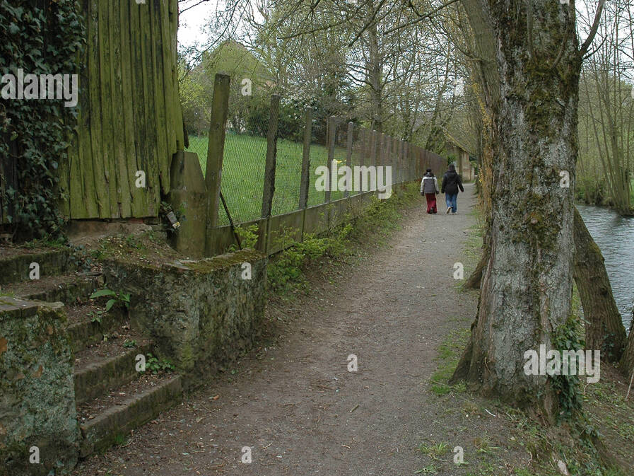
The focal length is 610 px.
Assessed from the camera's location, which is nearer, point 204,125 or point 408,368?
point 408,368

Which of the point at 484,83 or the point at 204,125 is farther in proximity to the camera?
the point at 204,125

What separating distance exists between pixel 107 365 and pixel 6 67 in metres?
2.75

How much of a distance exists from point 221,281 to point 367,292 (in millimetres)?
4416

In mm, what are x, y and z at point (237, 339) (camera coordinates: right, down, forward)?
(-776, 1003, 6186)

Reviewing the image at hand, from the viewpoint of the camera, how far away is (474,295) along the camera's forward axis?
10074 mm

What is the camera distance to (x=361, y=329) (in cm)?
795

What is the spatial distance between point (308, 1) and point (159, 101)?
3368 millimetres

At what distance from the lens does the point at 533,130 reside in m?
4.85

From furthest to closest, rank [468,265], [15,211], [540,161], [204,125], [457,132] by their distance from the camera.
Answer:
[457,132] > [468,265] > [204,125] > [15,211] > [540,161]

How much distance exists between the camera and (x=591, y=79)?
35.1 meters

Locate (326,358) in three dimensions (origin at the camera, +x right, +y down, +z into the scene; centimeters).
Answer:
(11, 130, 671)

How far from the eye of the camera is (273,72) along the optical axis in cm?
1207

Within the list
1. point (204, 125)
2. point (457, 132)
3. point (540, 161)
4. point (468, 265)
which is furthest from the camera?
point (457, 132)

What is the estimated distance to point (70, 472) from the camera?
12.9ft

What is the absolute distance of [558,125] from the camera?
15.9 ft

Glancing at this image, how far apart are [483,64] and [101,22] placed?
4.06 m

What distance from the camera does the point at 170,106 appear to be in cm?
739

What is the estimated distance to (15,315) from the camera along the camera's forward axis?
11.8 feet

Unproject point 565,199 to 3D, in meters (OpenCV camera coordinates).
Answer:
(2.02, -0.32, 4.89)

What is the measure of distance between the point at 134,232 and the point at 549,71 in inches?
180

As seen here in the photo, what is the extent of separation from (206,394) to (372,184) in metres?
11.7
